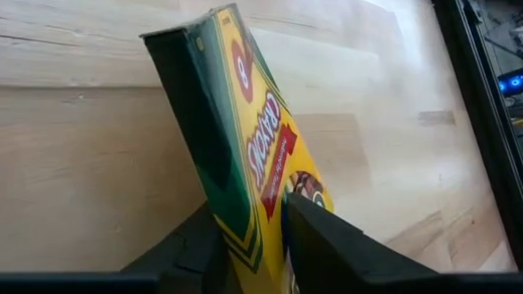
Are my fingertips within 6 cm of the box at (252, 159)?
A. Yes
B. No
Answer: A
